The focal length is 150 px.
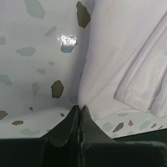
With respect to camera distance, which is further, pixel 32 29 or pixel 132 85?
pixel 132 85

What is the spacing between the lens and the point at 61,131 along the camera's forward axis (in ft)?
0.273

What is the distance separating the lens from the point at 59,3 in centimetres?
10.9

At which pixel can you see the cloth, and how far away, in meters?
(135, 56), 0.149 meters

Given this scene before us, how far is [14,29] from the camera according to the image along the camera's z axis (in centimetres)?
10.8

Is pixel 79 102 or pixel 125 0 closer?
pixel 125 0

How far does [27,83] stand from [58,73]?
0.029 metres

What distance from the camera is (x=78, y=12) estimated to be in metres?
0.116

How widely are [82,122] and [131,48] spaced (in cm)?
8.7

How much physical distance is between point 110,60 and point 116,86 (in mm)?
35

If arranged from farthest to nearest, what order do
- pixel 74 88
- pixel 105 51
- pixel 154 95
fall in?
1. pixel 154 95
2. pixel 74 88
3. pixel 105 51

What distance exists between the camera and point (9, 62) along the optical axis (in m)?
0.119

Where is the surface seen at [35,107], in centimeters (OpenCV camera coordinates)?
(-4.8, 2.5, 14.8)

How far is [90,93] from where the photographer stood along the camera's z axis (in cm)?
14.4

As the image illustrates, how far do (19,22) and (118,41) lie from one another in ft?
0.269

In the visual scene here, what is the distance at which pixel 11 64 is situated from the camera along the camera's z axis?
12.0 cm

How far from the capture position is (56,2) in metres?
0.108

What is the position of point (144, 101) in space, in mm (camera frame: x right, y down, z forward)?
(77, 23, 185)
